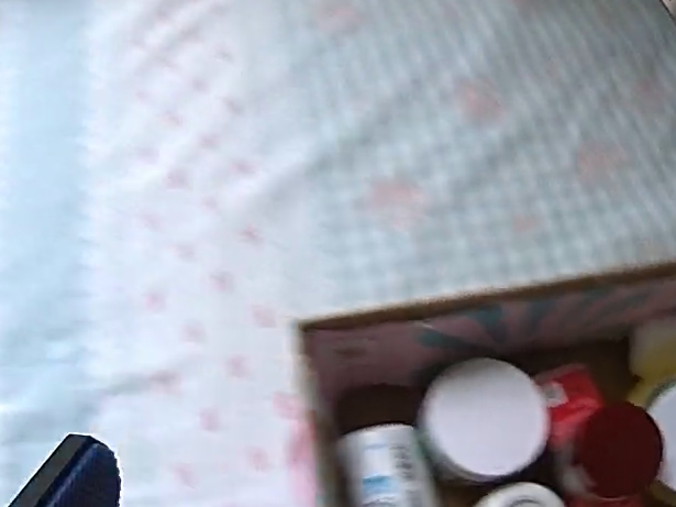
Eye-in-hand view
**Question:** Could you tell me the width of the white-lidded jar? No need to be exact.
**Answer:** Approx. 8 cm.

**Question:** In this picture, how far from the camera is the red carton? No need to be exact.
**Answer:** Approx. 40 cm.

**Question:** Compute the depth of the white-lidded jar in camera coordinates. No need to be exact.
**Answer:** Approx. 37 cm.

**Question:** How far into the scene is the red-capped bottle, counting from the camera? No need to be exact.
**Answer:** Approx. 34 cm.

